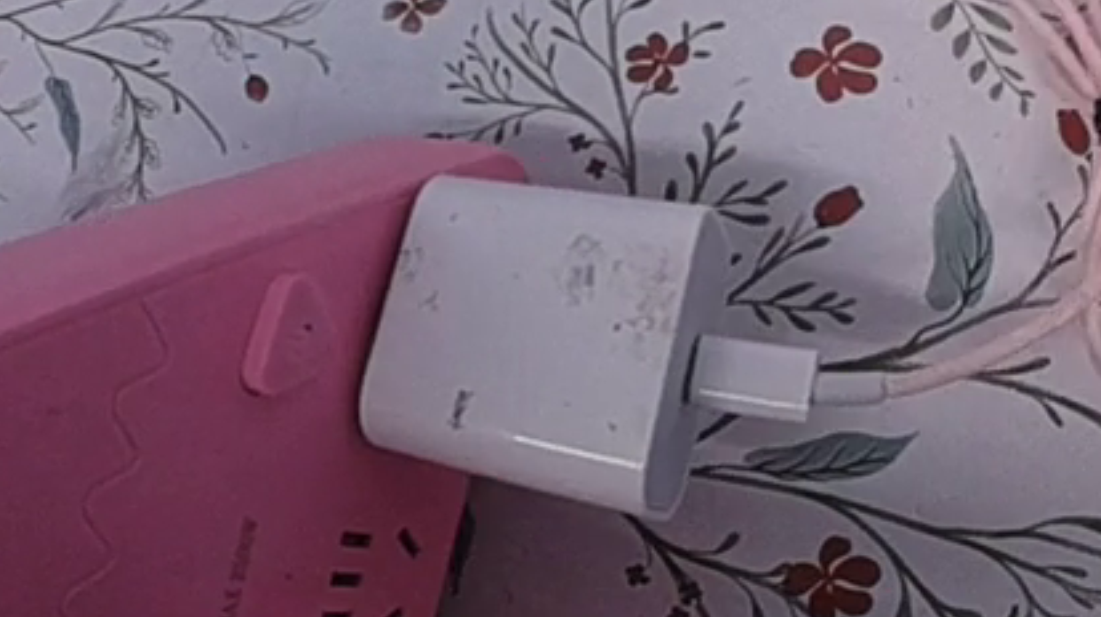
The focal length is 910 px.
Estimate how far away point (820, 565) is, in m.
0.144
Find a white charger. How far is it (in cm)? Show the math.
Position in the image: (549, 355)
Edges: (388, 291), (808, 396)
Size in pixels = sqrt((808 - 388)^2 + (396 - 291)^2) = 433 px
Physical size ≈ 5.8 cm
Depth = focal length * physical size / size in pixels = 910 * 5.8 / 433 = 12.2 cm
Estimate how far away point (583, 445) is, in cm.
10.8
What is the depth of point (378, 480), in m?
0.123
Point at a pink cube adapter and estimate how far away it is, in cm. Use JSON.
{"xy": [59, 458], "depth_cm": 7.5}
